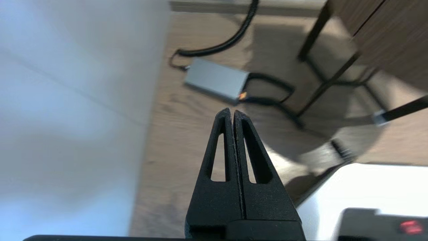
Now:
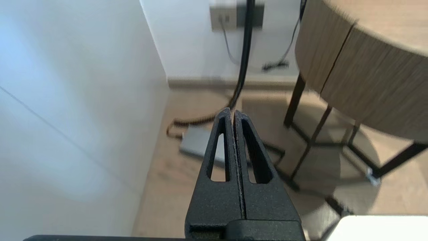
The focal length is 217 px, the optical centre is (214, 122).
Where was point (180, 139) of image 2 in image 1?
[184, 70]
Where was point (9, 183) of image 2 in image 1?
[12, 134]
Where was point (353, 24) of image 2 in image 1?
out of view
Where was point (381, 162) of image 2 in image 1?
[393, 105]
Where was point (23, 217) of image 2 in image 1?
[36, 162]
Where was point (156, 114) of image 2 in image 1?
[157, 42]
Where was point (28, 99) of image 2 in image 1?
[3, 40]
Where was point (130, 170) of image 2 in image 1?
[134, 105]
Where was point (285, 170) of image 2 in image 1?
[292, 107]
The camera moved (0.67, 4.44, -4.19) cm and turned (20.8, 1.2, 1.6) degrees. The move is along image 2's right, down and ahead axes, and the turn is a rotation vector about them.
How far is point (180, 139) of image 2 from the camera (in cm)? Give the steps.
In image 1: (184, 70)
Lens distortion: small
Corrected for the turn = (184, 70) rotated by (-20.8, -1.2, -1.6) degrees = (180, 151)
Parallax in y = 151 - 139 = 12 px
Pixels from centre = 151 - 122 = 29 px
Depth = (focal length * move down - pixels from centre * move ahead) / parallax = (217 * 4.44 - 29 * (-4.19)) / 12 = (963.48 - (-121.51)) / 12 = 1084.99 / 12 = 90.4 cm
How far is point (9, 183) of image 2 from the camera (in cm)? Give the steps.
In image 1: (12, 134)
Lens distortion: small
Corrected for the turn = (12, 134) rotated by (-20.8, -1.2, -1.6) degrees = (-16, 226)
Parallax in y = 226 - 183 = 43 px
Pixels from centre = 226 - 122 = 104 px
Depth = (focal length * move down - pixels from centre * move ahead) / parallax = (217 * 4.44 - 104 * (-4.19)) / 43 = (963.48 - (-435.76)) / 43 = 1399.24 / 43 = 32.5 cm
